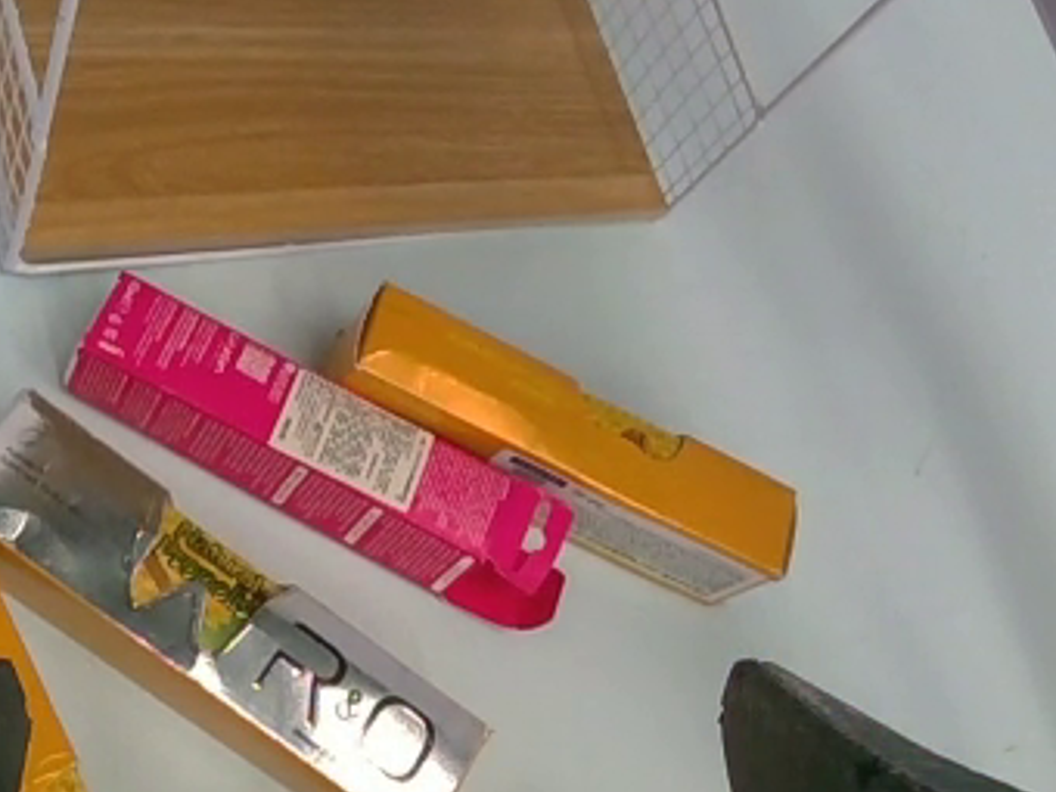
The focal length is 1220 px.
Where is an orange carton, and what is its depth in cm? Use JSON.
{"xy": [666, 504], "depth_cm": 45.3}
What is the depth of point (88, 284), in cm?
44.0
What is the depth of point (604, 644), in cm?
48.1
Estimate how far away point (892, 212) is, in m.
0.631
